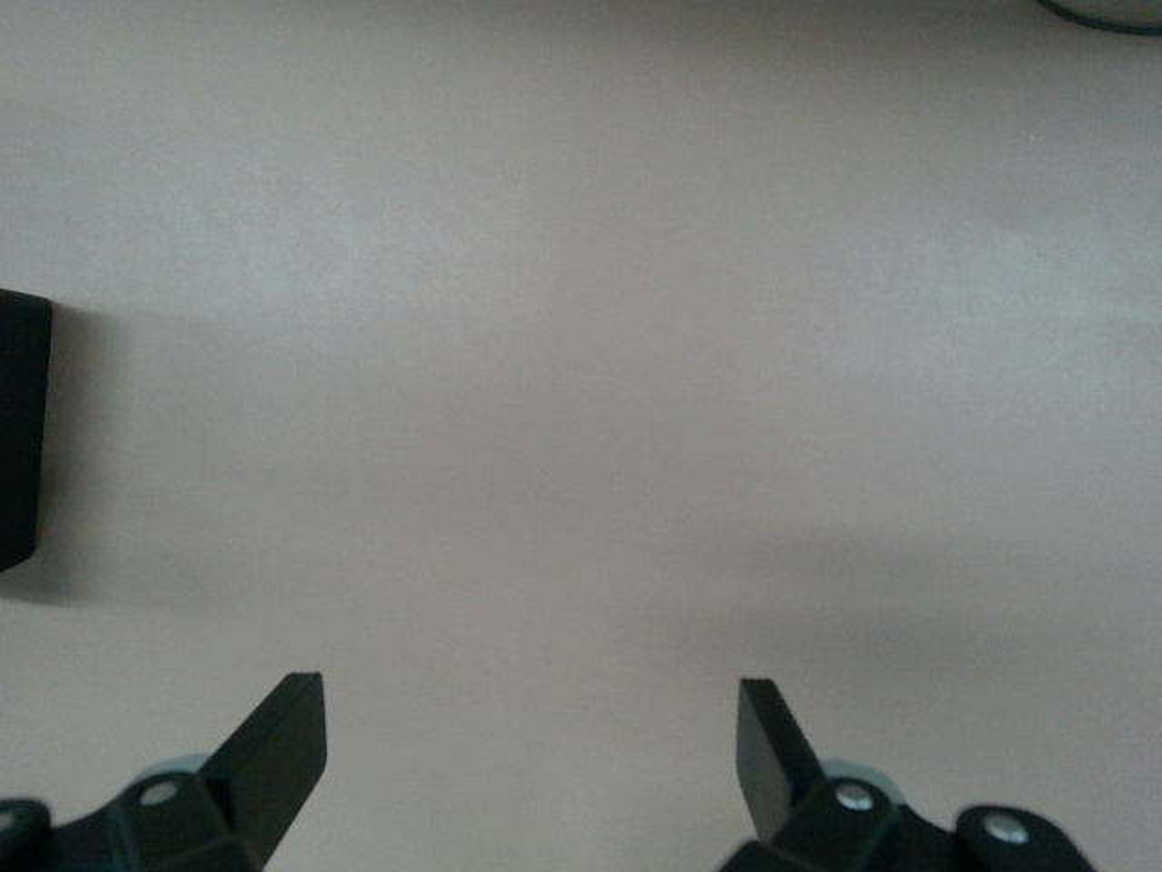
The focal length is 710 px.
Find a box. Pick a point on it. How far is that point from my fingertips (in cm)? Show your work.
Where the fingertips would meet: at (539, 694), depth: about 16.4 cm
Box: at (19, 435), depth: about 55.5 cm
Forward = object depth - fingertip depth = 55.5 - 16.4 = 39.1 cm
Right of the fingertips: about -44.1 cm
Down from the fingertips: about -6.3 cm
Total distance = sqrt(forward^2 + right^2 + down^2) = sqrt(39.1^2 + (-44.1)^2 + (-6.3)^2) = 59.3 cm
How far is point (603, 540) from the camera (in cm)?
59.1
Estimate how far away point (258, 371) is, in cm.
57.9
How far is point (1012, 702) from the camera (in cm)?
60.4
